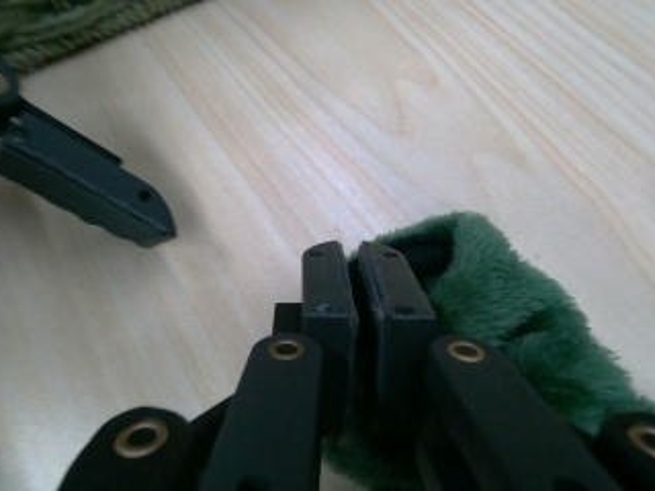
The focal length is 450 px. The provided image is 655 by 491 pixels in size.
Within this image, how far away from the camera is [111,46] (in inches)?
6.05

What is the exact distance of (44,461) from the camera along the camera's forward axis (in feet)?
0.33

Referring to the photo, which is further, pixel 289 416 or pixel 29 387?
pixel 29 387

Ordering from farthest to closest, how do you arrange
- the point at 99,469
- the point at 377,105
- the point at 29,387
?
the point at 377,105, the point at 29,387, the point at 99,469

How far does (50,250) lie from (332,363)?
0.311 ft

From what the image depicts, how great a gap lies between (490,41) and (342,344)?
0.13 meters

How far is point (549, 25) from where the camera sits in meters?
0.16

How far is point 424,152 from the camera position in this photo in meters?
0.14

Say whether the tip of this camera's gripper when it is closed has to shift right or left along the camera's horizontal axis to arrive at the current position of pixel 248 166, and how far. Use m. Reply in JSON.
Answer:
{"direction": "left", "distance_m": 0.027}

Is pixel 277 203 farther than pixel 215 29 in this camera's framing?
No

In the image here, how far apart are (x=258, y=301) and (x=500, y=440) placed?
0.07 m

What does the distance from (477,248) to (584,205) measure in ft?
0.20

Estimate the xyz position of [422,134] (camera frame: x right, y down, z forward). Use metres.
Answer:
(0.029, -0.034, 0.137)

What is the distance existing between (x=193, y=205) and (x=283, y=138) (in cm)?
3.5

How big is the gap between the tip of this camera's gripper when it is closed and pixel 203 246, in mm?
39

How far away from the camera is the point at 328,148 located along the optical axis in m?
0.14

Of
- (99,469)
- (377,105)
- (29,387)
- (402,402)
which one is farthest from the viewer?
(377,105)

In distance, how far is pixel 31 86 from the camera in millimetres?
146

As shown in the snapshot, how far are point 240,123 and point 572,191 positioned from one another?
0.328 feet

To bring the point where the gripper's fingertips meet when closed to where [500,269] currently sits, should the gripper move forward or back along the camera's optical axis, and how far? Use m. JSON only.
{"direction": "back", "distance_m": 0.031}

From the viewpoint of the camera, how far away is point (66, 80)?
0.483 ft

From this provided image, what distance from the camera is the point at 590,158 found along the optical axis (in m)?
0.13

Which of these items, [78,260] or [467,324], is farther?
[78,260]

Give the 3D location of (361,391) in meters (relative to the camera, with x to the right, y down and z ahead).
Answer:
(0.006, 0.025, 0.077)

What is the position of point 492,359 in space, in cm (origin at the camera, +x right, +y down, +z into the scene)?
(2.4, 1.7, 6.7)

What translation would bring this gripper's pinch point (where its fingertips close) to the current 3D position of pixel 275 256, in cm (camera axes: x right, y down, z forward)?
(-1.7, -0.3, 0.8)

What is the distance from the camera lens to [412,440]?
74 mm
